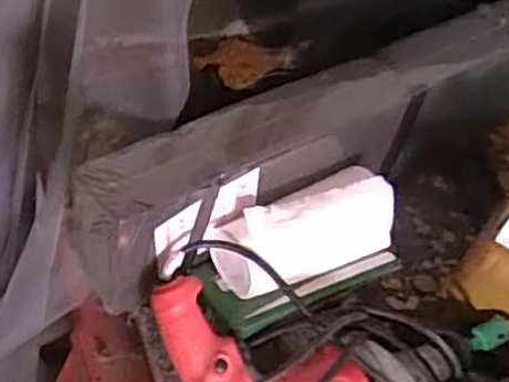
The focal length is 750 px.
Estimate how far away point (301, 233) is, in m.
0.633
